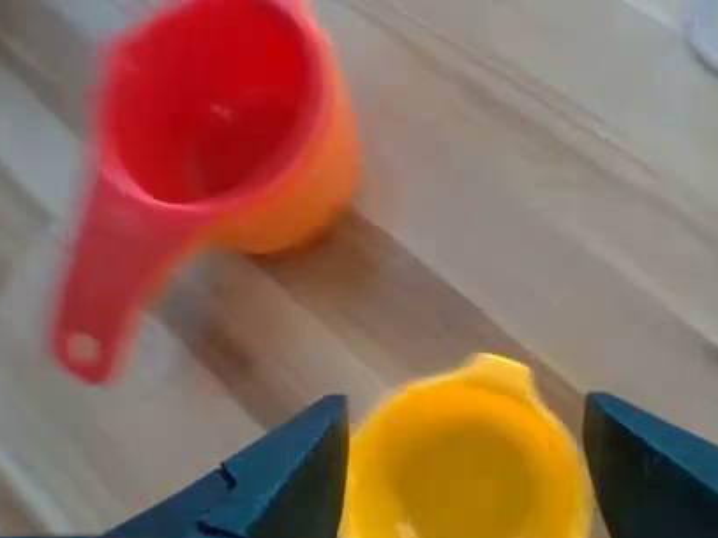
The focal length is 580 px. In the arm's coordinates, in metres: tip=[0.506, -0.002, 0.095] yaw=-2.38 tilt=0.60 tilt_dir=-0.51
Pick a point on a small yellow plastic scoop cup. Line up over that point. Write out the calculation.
Small yellow plastic scoop cup: at (459, 498)
Where the gripper would land: (499, 428)
Offset right in the picture ~ -0.016 m
Offset up in the picture ~ -0.024 m
Picture right, in the arm's axes = (cos(yaw), sin(yaw)) = (cos(-2.38), sin(-2.38)) = (-0.724, -0.690)
Picture up, in the arm's axes = (-sin(yaw), cos(yaw)) = (0.690, -0.724)
Move = offset right * picture right + offset up * picture up = -0.016 * (-0.724, -0.690) + (-0.024) * (0.690, -0.724) = (-0.005, 0.028) m
New position = tip + move = (0.506, -0.002) + (-0.005, 0.028) = (0.501, 0.026) m
Distance to move = sqrt((-0.005)**2 + 0.028**2) = 0.028 m
Already lined up (within 0.02 m)? 0.028 >= 0.02, so no
